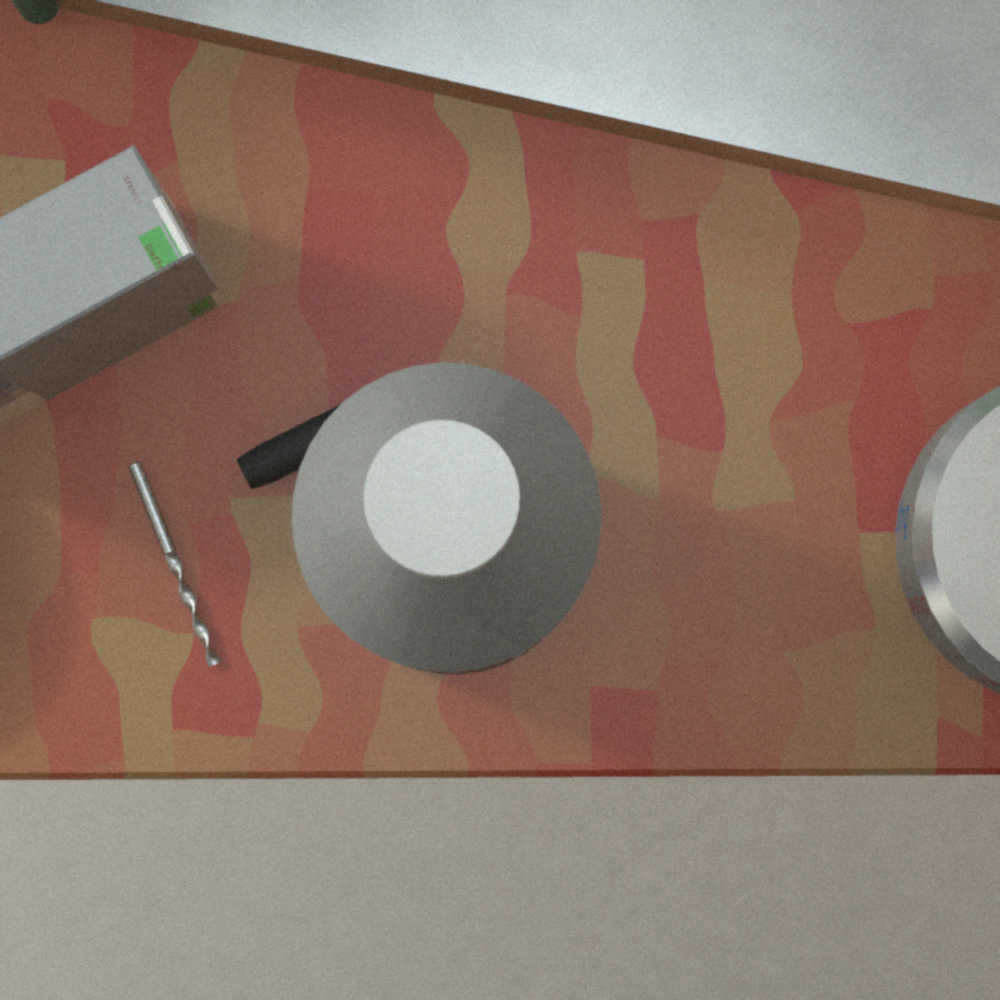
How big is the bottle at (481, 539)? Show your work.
Actual size ~ 6.5 cm
Edge pixels: (317, 433), (575, 600)
Size in pixels = sqrt((575 - 317)**2 + (600 - 433)**2) = 307 px
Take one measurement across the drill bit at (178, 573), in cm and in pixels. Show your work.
Actual size ~ 5.6 cm
Edge pixels: (134, 463), (215, 664)
Size in pixels = sqrt((215 - 134)**2 + (664 - 463)**2) = 217 px
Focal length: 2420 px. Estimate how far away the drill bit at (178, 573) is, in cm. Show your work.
Distance from the camera = focal length * actual size / size in pixels = 2420 * 5.6 / 217 = 62.5 cm
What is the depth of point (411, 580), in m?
0.49
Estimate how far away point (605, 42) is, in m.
0.62
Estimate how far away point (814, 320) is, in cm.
63.5
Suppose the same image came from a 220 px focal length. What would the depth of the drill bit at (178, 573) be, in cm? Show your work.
Distance from the camera = focal length * actual size / size in pixels = 220 * 5.6 / 217 = 5.7 cm
